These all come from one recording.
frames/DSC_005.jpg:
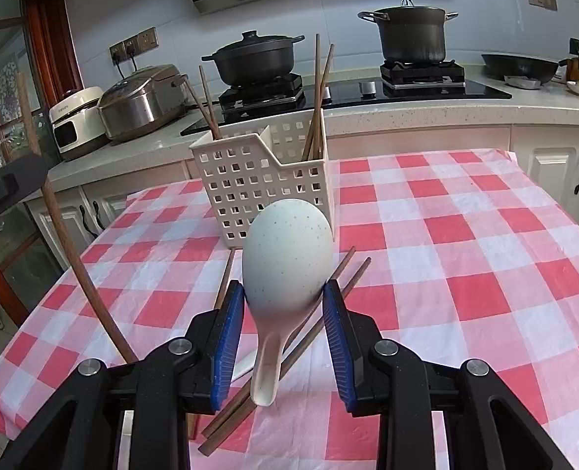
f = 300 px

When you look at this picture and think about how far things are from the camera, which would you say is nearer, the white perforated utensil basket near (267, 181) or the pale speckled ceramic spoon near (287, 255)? the pale speckled ceramic spoon
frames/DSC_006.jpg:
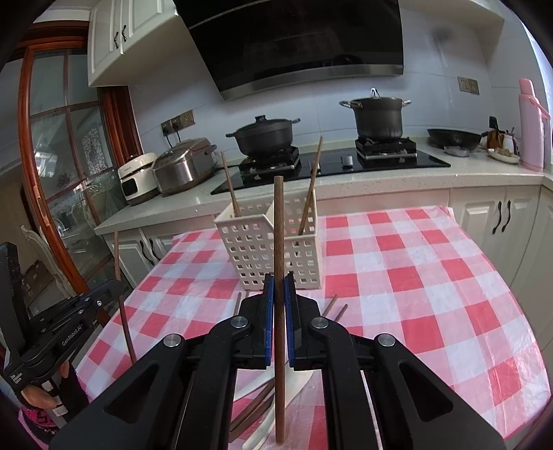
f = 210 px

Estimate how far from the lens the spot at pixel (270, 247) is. around 31.4 cm
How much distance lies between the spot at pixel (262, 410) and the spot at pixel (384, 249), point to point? around 35.2 cm
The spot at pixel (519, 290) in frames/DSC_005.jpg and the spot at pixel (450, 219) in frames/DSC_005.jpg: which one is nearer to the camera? the spot at pixel (519, 290) in frames/DSC_005.jpg
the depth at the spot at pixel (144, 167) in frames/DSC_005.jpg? around 64.6 cm
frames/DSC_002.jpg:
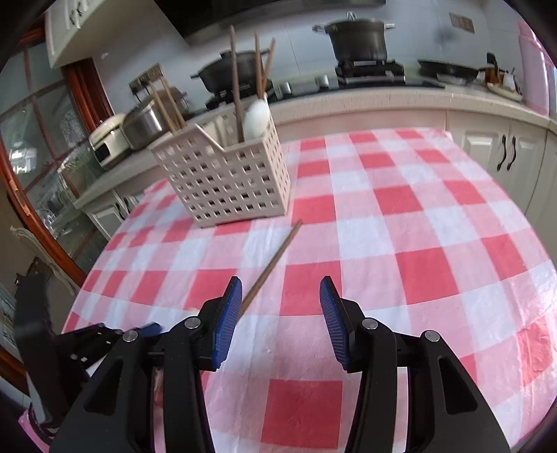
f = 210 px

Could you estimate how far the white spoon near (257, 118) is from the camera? around 21.9 cm
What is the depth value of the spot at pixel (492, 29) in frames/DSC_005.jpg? around 77.2 cm
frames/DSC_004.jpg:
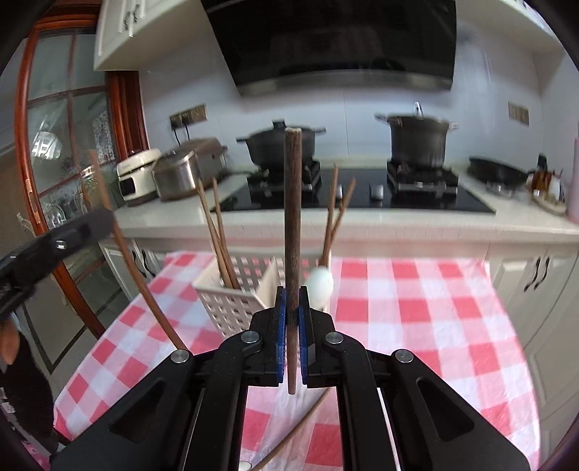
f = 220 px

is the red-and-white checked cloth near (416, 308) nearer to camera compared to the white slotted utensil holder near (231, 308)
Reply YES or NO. NO
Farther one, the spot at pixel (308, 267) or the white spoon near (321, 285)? the spot at pixel (308, 267)
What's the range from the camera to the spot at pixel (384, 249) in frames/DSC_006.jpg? around 38.6 cm
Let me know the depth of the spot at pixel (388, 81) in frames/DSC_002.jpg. around 47.0 cm
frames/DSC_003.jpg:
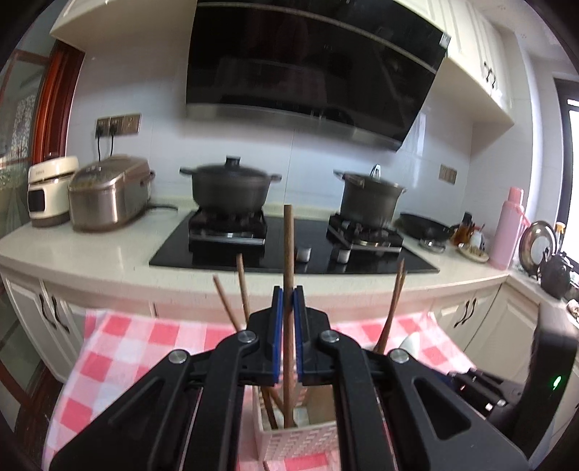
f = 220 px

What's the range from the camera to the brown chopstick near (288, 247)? around 13.1 cm
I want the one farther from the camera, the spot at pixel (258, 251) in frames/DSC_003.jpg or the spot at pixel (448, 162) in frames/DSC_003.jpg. the spot at pixel (448, 162) in frames/DSC_003.jpg
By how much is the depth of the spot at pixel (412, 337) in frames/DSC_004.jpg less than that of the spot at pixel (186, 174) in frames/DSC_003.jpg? 26.4 cm
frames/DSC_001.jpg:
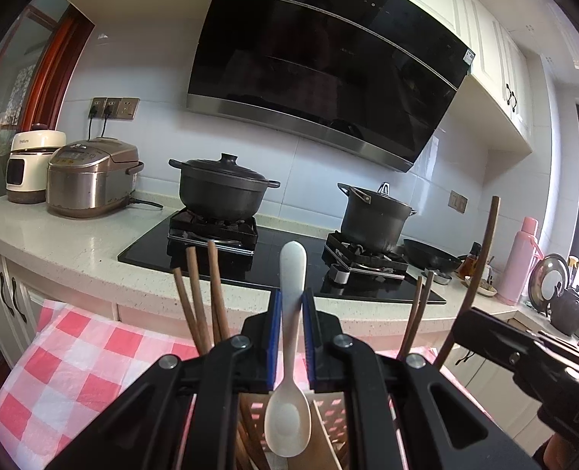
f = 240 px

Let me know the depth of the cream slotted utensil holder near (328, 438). around 11.7 cm
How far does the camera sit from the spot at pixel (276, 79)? around 62.2 cm
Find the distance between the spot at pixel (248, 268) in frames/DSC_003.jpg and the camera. around 46.6 cm
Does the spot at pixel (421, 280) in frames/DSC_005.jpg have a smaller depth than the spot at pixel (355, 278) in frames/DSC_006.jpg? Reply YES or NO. YES
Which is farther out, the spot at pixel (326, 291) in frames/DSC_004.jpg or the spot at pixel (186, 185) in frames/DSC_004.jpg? the spot at pixel (186, 185) in frames/DSC_004.jpg
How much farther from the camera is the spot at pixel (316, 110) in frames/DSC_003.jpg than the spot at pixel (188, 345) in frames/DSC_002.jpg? 65.2 cm
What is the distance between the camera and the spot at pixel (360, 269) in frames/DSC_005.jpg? around 31.3 cm
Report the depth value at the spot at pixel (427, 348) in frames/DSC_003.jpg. around 39.1 cm
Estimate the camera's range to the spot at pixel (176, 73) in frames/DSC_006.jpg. around 91.3 cm
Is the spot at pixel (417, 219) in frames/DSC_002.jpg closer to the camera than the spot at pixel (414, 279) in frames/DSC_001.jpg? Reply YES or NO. YES
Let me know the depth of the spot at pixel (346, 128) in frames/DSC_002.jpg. around 43.5 cm
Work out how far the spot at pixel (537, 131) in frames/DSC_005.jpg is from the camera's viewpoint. around 47.9 cm
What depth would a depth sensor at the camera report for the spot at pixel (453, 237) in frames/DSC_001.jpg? around 114.4 cm
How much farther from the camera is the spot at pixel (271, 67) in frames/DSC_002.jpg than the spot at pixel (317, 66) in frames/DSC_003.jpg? 21.1 cm
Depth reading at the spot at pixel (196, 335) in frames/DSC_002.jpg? around 7.0 cm
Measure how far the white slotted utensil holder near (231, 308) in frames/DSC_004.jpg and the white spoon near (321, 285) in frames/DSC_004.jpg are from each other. around 10.1 cm
